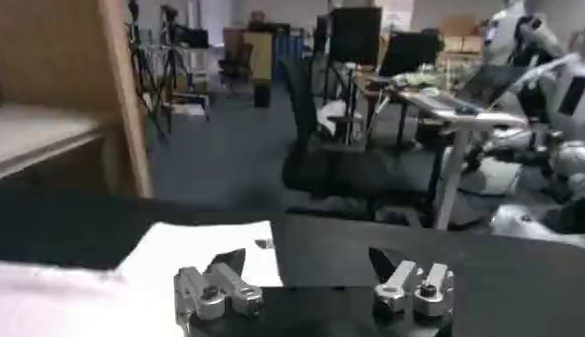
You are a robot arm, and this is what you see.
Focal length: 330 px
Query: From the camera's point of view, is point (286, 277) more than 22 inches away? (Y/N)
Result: N
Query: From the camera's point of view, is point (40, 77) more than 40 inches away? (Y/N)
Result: Y
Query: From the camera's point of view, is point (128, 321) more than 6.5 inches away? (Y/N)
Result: Y
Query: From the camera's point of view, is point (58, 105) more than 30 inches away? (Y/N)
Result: Y
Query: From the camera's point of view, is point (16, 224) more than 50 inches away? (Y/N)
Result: N
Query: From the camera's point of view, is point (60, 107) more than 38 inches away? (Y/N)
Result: Y
